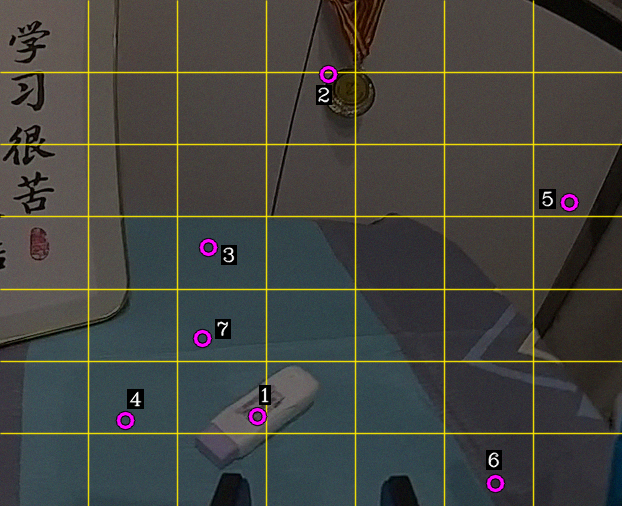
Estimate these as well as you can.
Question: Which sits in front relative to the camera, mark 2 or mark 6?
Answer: mark 6

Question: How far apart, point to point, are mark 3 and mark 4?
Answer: 19.5 centimetres

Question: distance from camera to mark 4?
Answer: 24.5 centimetres

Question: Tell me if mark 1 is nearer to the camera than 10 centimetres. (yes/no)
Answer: no

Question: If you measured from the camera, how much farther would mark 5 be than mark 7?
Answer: 45.1 centimetres

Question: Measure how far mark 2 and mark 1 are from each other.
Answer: 46.3 centimetres

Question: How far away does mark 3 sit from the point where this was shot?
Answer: 41.6 centimetres

